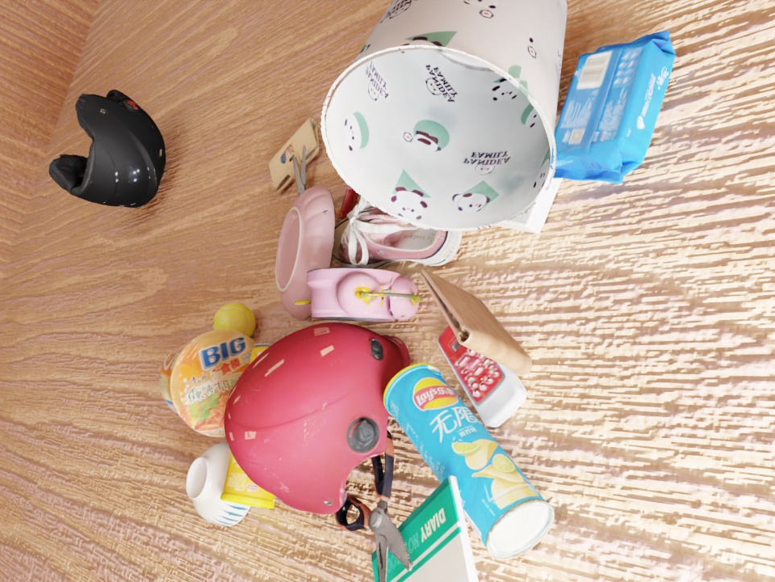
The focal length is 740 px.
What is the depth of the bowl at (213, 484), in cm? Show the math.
Edge pixels: (206, 449), (233, 526)
Real span: about 11.4 cm
Span in pixels = sqrt((233 - 206)^2 + (526 - 449)^2) = 82 px
Distance = focal length * real span / span in pixels = 740 * 11.4 / 82 = 102.9 cm
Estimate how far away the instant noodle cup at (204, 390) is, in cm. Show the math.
Edge pixels: (236, 330), (193, 430)
Real span: about 15.8 cm
Span in pixels = sqrt((236 - 193)^2 + (430 - 330)^2) = 109 px
Distance = focal length * real span / span in pixels = 740 * 15.8 / 109 = 107.3 cm
